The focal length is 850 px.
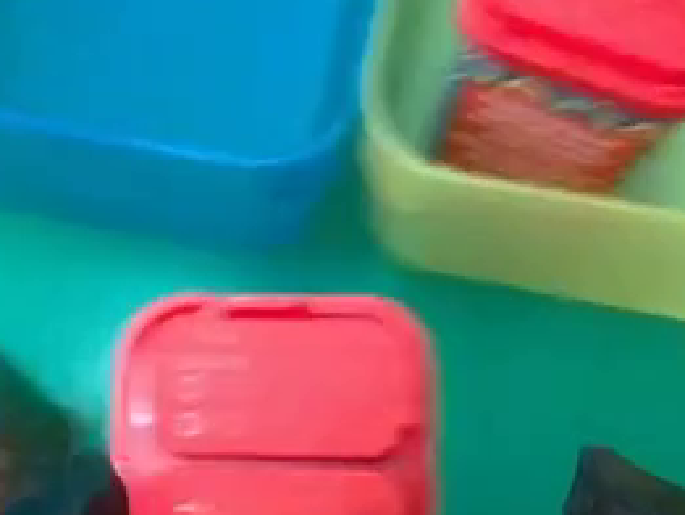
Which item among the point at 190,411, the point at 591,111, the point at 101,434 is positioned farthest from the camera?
the point at 101,434

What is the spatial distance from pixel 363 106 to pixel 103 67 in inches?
4.04

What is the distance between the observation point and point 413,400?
0.126 metres

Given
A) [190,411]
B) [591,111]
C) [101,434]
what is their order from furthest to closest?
[101,434]
[591,111]
[190,411]

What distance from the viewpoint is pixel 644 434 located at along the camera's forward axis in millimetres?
216

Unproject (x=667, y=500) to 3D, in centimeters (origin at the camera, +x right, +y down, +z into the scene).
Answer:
(3.3, 2.5, 8.8)

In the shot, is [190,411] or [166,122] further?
[166,122]

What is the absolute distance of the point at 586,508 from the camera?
0.324 feet

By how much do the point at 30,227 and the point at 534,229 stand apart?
0.129 m

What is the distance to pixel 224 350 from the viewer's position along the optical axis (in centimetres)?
12.7

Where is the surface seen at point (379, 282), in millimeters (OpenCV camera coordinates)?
(9, 7, 224)

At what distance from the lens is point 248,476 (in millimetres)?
121

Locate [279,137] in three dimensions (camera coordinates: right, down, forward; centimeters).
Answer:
(-1.8, -3.1, 23.2)

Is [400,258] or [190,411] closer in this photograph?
[190,411]

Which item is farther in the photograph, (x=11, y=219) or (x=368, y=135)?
(x=11, y=219)

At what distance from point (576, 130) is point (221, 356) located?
8.3 centimetres

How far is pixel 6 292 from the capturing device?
0.706 ft

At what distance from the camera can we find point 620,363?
22.2 centimetres

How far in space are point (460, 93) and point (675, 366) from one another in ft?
0.326

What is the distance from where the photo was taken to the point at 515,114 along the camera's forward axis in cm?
16.9

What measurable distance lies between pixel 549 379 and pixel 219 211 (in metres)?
0.094

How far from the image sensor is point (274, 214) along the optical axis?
19.0 cm

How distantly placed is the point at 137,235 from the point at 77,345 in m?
0.033
